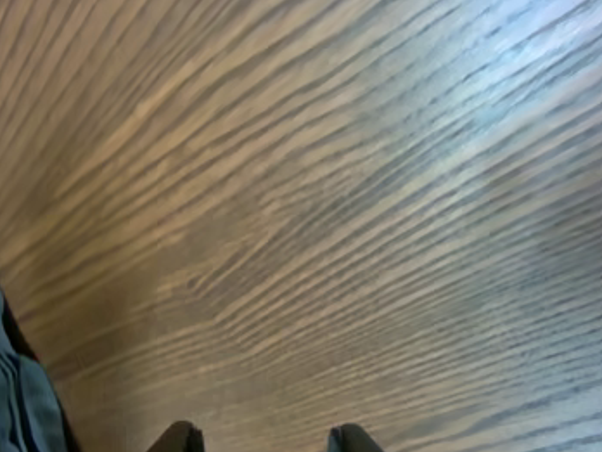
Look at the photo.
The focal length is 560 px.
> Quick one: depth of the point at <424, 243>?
19 cm
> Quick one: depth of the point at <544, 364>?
18 cm
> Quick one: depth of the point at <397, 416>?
22 cm
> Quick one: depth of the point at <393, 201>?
19 cm
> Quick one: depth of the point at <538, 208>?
17 cm
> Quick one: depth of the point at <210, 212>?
23 cm
